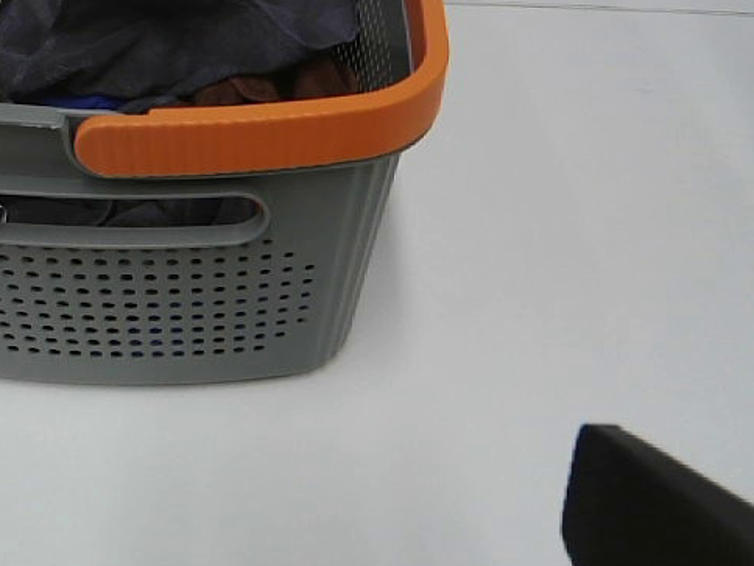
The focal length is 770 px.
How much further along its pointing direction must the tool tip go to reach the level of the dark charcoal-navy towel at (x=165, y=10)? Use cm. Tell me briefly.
Around 34.5 centimeters forward.
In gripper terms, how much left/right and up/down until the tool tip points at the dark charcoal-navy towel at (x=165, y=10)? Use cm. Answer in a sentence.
Correction is 4.9 centimeters to the left and 6.1 centimeters up.
